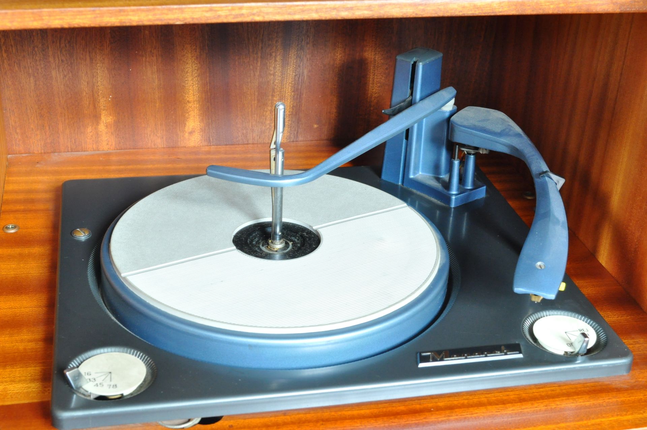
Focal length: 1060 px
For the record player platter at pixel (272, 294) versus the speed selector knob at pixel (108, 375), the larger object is the record player platter.
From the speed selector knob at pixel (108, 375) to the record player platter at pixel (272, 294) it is 11.4cm.
